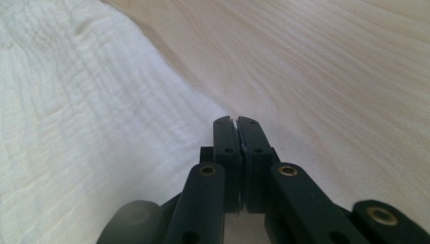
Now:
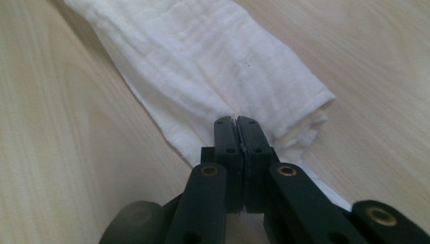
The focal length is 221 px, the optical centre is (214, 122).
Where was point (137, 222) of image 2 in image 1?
on the gripper
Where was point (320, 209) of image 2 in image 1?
on the gripper
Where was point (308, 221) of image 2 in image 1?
on the gripper
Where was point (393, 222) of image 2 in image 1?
on the gripper
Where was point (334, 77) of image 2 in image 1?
hidden
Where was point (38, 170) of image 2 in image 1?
out of view
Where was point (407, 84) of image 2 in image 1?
hidden
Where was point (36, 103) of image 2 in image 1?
out of view
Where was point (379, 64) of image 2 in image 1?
hidden
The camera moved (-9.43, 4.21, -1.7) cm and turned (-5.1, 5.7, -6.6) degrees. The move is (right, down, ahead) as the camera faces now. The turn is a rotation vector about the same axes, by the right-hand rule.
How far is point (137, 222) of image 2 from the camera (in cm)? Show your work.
In image 1: it moves with the camera, so can't triangulate
Depth by eye ≈ 5.5 cm
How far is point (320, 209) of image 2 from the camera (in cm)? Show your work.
In image 1: it moves with the camera, so can't triangulate
Depth by eye ≈ 5.4 cm
